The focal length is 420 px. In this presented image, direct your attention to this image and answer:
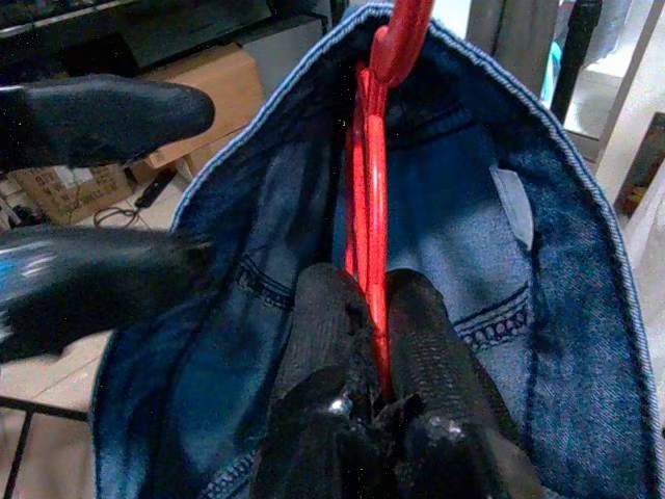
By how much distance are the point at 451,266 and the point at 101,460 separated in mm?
142

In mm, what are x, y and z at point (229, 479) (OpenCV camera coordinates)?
(-41, 93, 165)

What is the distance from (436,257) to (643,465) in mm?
82

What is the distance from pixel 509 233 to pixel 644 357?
1.95 inches

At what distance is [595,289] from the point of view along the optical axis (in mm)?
117

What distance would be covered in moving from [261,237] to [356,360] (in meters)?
0.087

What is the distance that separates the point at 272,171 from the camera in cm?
13.7

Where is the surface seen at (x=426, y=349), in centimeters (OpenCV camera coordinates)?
(1.5, 1.7, 6.6)

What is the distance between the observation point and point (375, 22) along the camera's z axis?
0.310 feet

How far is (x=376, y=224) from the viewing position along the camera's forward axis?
0.086 meters

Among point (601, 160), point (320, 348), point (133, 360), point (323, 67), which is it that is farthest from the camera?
point (601, 160)

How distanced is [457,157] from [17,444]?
111.7 cm

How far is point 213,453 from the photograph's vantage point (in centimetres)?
16.4

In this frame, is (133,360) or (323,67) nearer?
(323,67)

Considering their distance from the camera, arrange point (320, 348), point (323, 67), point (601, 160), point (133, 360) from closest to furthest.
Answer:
point (320, 348)
point (323, 67)
point (133, 360)
point (601, 160)

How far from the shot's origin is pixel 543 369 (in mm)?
136

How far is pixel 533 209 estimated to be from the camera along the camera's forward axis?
0.124 meters

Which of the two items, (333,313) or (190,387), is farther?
(190,387)

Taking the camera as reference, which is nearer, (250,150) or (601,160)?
(250,150)

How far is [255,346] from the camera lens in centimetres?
16.4

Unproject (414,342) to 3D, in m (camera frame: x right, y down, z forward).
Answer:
(0.013, 0.016, 0.068)

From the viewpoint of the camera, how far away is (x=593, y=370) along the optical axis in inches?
4.87

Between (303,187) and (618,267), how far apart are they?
97 millimetres
